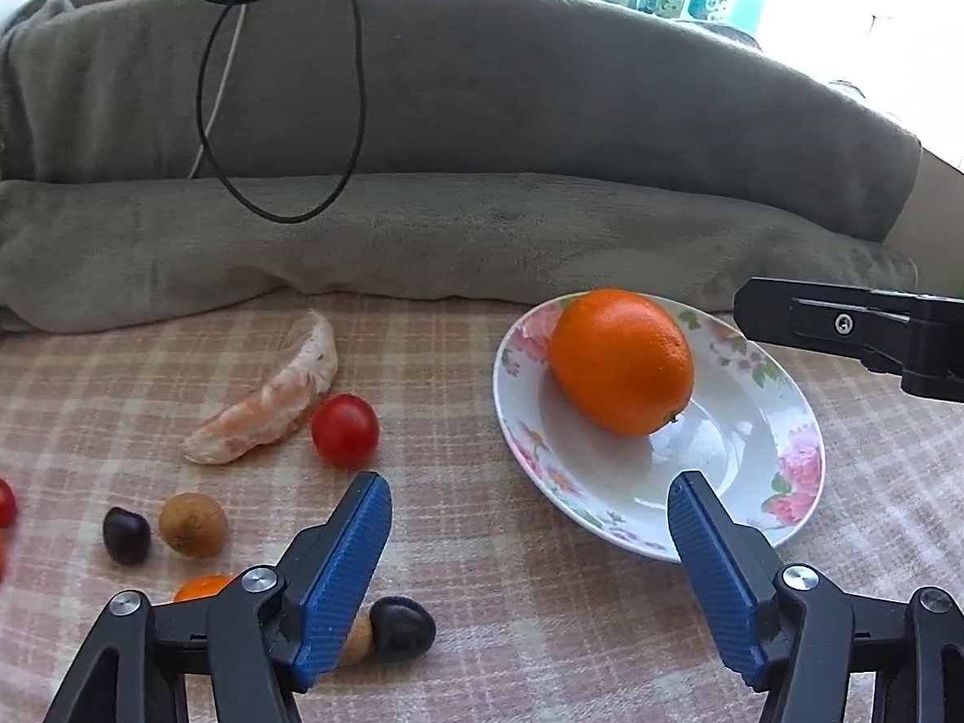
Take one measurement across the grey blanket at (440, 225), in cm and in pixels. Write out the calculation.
True size ≈ 7.8 cm
Edges: (439, 174), (442, 297)
Size in pixels = √((442 − 439)² + (297 − 174)²) = 123 px
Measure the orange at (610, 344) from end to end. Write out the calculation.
True size ≈ 7.4 cm
Edges: (576, 299), (668, 422)
Size in pixels = √((668 − 576)² + (422 − 299)²) = 154 px
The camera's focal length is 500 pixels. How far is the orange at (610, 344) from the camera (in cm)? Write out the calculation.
Distance from the camera = focal length × true size / size in pixels = 500 × 7.4 / 154 = 24.0 cm
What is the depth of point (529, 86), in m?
0.287
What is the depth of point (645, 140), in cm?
32.7
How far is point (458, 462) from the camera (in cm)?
23.1
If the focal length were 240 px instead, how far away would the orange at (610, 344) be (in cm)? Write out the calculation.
Distance from the camera = focal length × true size / size in pixels = 240 × 7.4 / 154 = 11.5 cm
